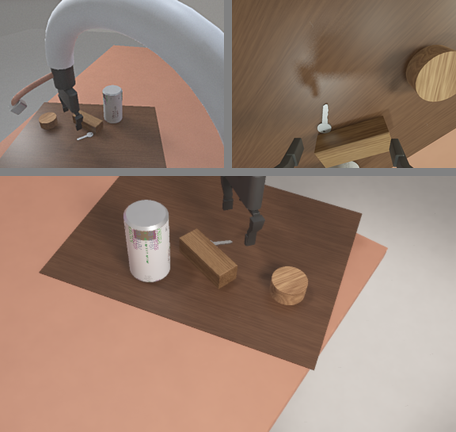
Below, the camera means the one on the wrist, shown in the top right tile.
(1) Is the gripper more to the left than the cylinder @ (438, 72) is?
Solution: yes
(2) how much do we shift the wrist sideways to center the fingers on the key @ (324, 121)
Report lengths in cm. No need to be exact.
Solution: 3 centimeters to the left
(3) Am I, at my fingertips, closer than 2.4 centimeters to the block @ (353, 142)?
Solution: no
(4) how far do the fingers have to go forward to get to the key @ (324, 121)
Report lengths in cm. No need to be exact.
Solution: 6 centimeters
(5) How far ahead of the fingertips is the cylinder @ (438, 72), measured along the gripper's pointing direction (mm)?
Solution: 42 millimeters
